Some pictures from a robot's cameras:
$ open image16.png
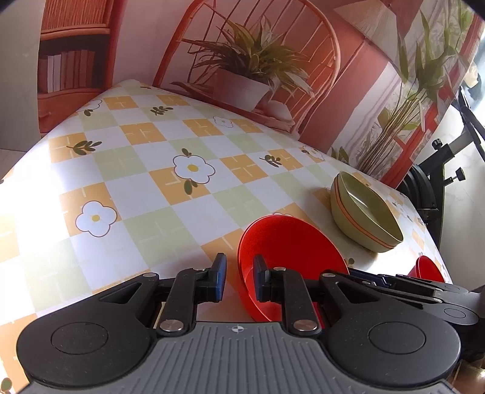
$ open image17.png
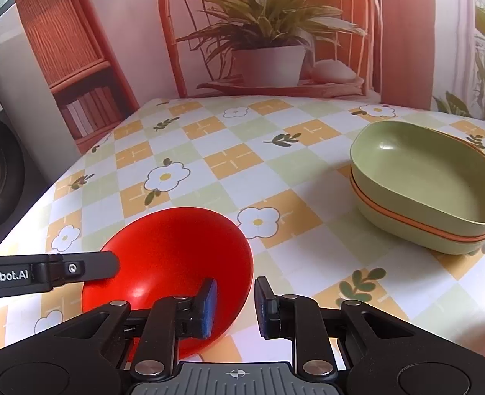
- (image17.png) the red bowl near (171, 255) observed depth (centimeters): 19.8
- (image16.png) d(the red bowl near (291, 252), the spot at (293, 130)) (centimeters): 49.6
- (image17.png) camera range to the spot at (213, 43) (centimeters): 51.3
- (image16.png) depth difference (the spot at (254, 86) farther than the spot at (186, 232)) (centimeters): 29.4
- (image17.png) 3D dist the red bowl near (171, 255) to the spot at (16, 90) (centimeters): 140.7
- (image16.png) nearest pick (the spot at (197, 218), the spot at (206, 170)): spot at (197, 218)
